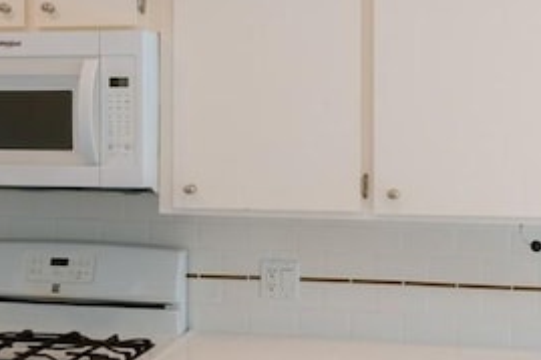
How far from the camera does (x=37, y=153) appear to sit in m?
2.25

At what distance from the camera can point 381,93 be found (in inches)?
82.9

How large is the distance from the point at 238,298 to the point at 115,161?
0.59m

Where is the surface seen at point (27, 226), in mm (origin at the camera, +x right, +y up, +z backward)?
(-752, -141, -2644)

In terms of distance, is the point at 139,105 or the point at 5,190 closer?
the point at 139,105

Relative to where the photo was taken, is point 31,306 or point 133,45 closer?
point 133,45

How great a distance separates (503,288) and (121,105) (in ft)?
3.83

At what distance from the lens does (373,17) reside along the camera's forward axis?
6.92 feet

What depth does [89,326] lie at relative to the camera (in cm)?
252

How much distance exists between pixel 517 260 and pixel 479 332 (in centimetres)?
23

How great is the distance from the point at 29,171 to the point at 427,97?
1.06 meters

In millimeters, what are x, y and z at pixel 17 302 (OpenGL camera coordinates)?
(-759, -365, -2575)

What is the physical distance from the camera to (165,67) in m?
2.23

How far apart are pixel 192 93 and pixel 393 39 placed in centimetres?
55

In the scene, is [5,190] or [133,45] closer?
[133,45]

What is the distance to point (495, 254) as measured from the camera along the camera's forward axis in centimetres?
236

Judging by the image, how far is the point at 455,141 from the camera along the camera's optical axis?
6.81ft

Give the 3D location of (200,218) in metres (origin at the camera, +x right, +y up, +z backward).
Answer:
(-0.21, -0.11, -2.54)

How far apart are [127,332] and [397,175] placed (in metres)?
0.94

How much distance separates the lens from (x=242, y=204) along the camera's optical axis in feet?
7.24

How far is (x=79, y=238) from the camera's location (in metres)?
2.61
